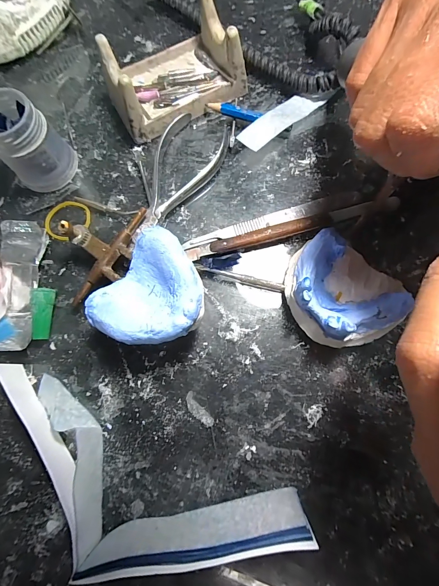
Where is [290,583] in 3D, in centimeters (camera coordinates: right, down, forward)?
(3.8, 15.5, 15.4)

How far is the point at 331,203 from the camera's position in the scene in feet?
0.667

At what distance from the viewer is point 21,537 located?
16.2 cm

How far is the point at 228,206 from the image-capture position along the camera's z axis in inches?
8.32

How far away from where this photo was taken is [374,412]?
6.76 inches

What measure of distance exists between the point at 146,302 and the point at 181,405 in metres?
0.067

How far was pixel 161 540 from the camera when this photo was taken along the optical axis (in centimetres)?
14.6

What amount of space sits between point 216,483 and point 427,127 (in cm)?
18.9

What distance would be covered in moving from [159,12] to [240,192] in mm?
199

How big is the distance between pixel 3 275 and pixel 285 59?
10.87 inches

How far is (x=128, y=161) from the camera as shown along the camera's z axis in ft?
0.731

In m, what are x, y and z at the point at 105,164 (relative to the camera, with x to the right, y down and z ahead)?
(-0.088, -0.099, 0.223)

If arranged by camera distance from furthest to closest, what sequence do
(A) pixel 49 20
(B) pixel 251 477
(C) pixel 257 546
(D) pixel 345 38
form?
(A) pixel 49 20 → (D) pixel 345 38 → (B) pixel 251 477 → (C) pixel 257 546

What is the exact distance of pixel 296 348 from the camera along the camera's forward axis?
0.183m

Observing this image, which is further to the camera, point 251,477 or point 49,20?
point 49,20

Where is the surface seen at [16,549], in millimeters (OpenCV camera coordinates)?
(-113, 143, 161)

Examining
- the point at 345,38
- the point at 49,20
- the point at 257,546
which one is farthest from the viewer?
the point at 49,20

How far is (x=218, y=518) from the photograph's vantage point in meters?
0.155

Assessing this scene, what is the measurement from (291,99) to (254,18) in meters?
0.098

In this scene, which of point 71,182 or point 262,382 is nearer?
point 262,382

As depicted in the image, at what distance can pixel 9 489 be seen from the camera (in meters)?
0.169

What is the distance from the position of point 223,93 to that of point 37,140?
5.47 inches

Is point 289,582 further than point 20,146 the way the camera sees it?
No
